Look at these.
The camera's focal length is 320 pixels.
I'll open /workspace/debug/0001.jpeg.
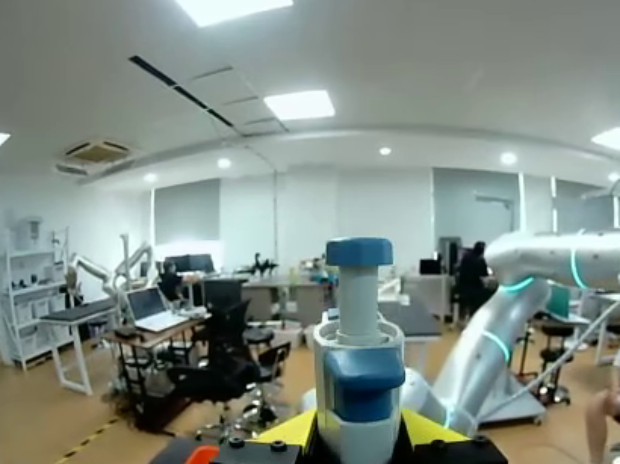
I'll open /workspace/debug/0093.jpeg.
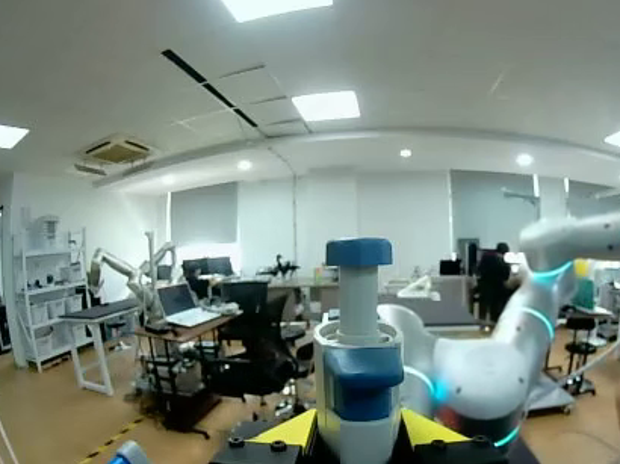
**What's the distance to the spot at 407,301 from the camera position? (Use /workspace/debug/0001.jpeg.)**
Roughly 255 centimetres from the viewpoint.

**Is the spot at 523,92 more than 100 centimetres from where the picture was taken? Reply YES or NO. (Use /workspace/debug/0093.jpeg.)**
YES.

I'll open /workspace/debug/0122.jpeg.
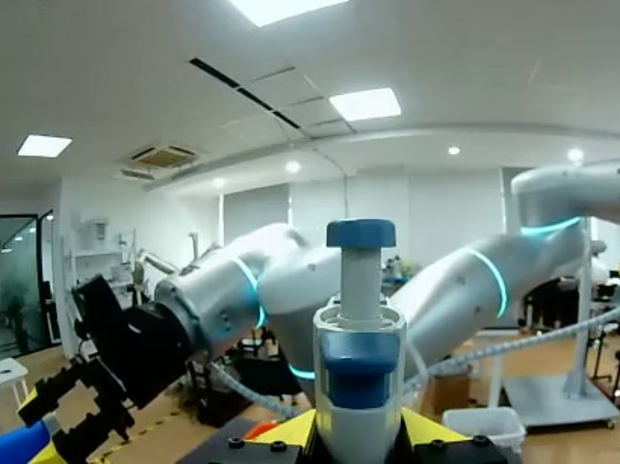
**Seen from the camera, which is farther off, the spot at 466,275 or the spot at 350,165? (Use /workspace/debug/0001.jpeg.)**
Farther: the spot at 350,165

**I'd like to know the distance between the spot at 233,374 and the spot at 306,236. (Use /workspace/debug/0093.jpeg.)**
The distance is about 381 centimetres.

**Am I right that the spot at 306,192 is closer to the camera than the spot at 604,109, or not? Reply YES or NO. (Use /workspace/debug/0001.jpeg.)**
NO.

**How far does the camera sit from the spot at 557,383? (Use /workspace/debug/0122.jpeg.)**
Somewhere near 173 centimetres.

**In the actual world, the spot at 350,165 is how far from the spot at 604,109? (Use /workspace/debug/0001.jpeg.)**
382 centimetres or so.

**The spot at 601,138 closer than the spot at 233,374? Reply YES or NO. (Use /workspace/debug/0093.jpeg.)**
NO.

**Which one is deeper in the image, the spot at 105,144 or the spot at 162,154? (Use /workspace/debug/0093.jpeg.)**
The spot at 162,154 is deeper.

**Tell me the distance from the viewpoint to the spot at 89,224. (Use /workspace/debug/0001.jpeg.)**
Somewhere near 453 centimetres.

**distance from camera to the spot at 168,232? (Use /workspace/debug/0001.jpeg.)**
Its depth is about 579 centimetres.

